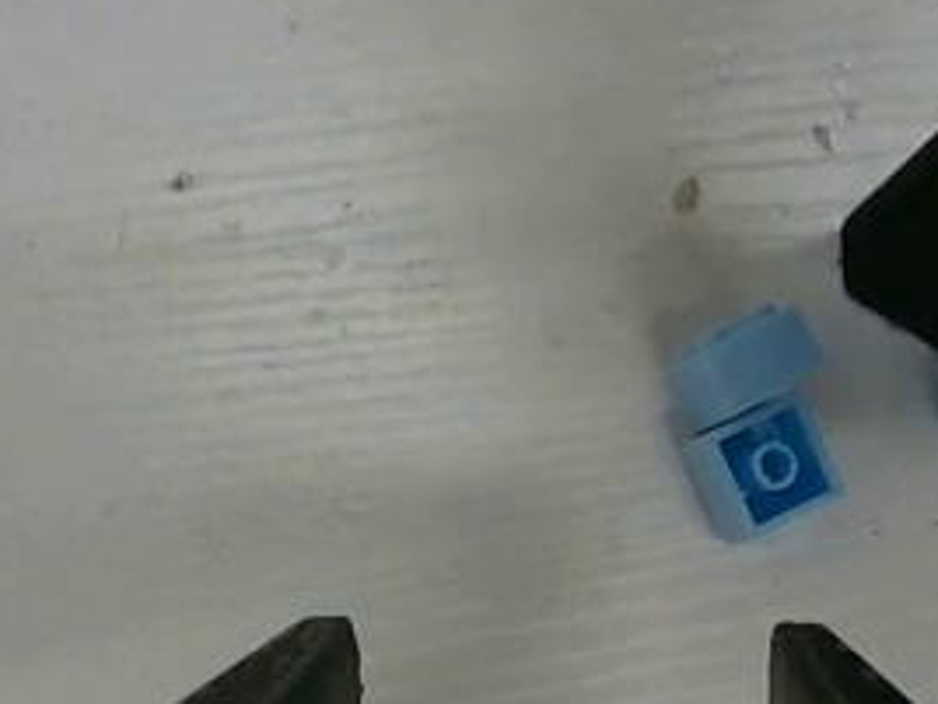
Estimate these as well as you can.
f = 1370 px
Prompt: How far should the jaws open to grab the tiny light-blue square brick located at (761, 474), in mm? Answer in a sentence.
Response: Edge to edge, the tiny light-blue square brick located at (761, 474) spans 18 mm.

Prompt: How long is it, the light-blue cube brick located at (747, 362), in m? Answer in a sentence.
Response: The maximum extent of the light-blue cube brick located at (747, 362) is roughly 0.02 m.

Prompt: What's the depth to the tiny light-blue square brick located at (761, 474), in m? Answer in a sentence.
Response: In camera coordinates, the tiny light-blue square brick located at (761, 474) has a depth of 0.19 m.

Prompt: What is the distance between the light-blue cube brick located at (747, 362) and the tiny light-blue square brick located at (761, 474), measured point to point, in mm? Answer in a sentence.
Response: distance from the light-blue cube brick located at (747, 362) to the tiny light-blue square brick located at (761, 474) is roughly 15 mm

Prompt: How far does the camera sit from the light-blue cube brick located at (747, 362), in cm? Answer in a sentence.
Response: Seen from the camera, the light-blue cube brick located at (747, 362) lies at a depth of 18 cm.

